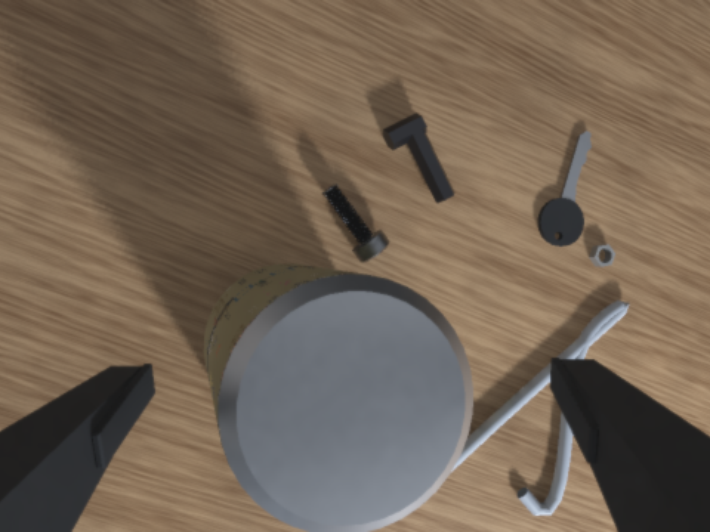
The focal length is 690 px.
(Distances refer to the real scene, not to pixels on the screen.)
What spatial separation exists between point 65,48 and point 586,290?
9.62 inches

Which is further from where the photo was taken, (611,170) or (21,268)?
(611,170)

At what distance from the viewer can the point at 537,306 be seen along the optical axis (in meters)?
0.316

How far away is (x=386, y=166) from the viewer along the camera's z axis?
29.7 centimetres

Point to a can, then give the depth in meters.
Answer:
[336,395], 0.169 meters

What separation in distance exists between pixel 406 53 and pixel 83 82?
131 mm

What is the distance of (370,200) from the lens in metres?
0.296

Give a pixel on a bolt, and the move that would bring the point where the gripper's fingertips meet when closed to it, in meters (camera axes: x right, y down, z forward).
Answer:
(357, 226), offset (0.002, -0.044, 0.109)

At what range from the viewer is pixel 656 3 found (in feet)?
1.073

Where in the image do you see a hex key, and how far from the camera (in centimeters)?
[420,152], 29.2 centimeters

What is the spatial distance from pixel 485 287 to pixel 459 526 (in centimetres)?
10.8

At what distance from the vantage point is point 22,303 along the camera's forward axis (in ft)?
0.867

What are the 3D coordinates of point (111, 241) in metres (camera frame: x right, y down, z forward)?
(-0.095, -0.010, 0.271)

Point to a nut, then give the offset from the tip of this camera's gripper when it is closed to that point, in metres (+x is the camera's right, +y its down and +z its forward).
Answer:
(608, 254), offset (0.120, -0.033, 0.146)

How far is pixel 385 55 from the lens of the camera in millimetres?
296

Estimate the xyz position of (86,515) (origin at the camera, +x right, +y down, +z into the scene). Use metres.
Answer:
(-0.105, 0.097, 0.272)

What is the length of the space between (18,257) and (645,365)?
280 mm

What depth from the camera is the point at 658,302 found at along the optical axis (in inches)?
13.06

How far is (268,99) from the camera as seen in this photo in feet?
0.933
